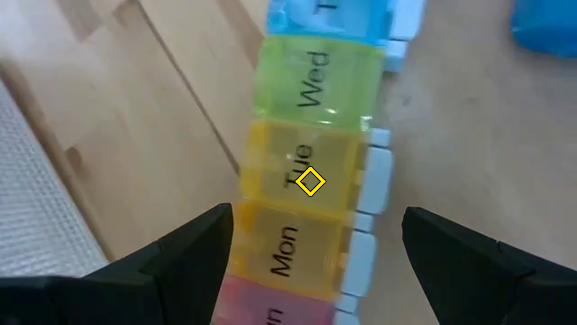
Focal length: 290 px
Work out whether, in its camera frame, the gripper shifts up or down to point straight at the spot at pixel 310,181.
up

